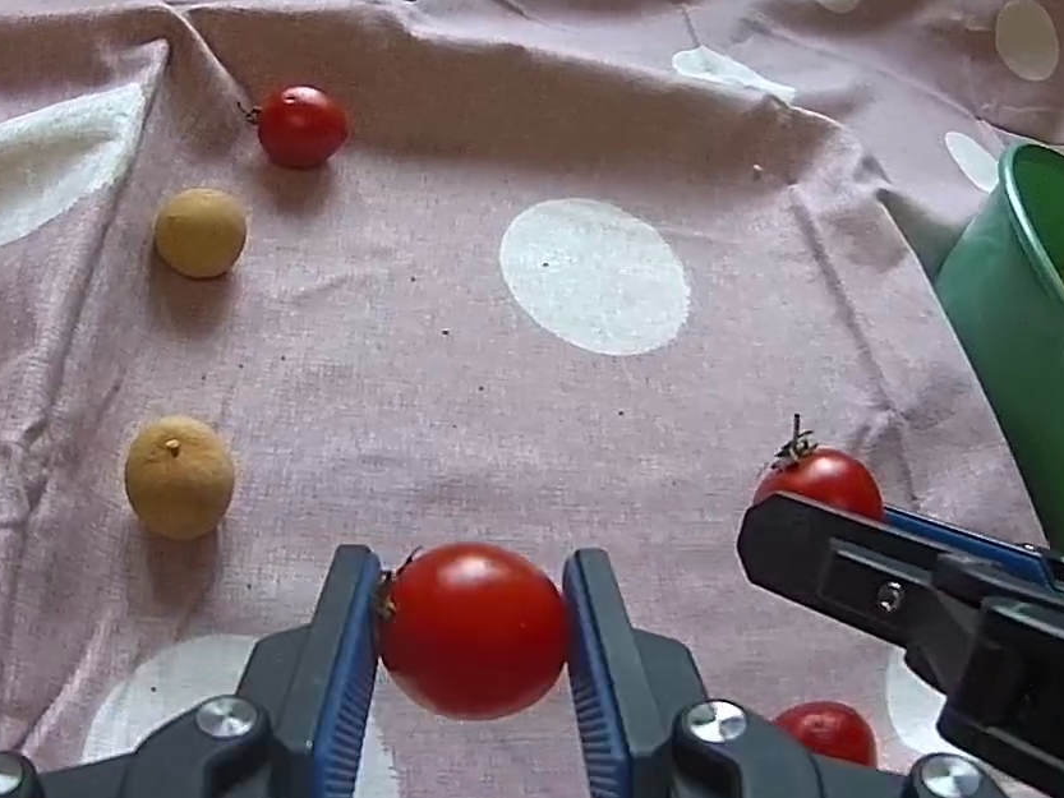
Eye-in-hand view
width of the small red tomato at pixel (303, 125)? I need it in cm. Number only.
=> 2.9
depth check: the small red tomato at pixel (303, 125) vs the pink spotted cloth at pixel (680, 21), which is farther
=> pink spotted cloth
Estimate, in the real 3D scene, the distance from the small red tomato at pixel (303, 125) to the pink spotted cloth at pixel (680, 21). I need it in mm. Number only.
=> 257
